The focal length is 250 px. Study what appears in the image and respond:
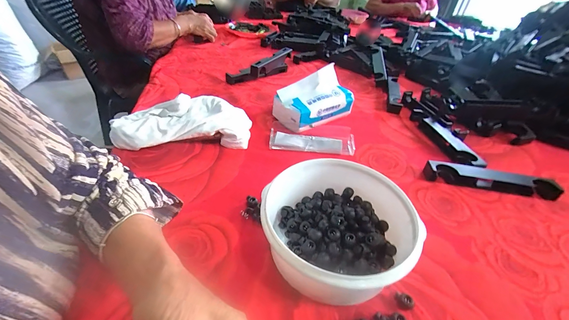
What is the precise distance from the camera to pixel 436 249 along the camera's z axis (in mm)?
319

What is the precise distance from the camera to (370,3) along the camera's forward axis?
1606mm

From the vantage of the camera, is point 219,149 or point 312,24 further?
point 312,24

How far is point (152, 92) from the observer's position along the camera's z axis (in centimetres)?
61.3

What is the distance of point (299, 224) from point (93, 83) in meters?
1.01

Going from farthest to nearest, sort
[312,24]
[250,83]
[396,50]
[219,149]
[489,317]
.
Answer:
[312,24] > [396,50] > [250,83] > [219,149] > [489,317]

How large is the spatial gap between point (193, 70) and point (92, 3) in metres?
0.35

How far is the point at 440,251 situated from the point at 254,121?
15.26 inches

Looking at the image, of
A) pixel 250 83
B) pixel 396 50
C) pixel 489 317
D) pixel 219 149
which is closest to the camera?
pixel 489 317

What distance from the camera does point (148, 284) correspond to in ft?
0.65

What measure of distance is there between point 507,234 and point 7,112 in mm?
541

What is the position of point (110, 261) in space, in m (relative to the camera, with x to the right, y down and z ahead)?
(-0.158, 0.092, 0.230)

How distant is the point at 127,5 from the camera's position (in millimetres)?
702

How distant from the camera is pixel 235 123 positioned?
0.46 metres

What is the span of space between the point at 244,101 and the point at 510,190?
53.6 centimetres

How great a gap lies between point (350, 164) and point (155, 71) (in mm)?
653

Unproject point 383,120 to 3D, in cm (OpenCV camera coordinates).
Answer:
(21.8, -8.6, 56.1)

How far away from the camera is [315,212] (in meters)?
0.32

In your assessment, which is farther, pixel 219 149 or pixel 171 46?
pixel 171 46

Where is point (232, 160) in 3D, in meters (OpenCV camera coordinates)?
(-0.090, 0.000, 0.441)

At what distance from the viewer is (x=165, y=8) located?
86.5cm

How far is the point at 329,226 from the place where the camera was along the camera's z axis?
294mm

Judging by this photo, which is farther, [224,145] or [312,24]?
[312,24]
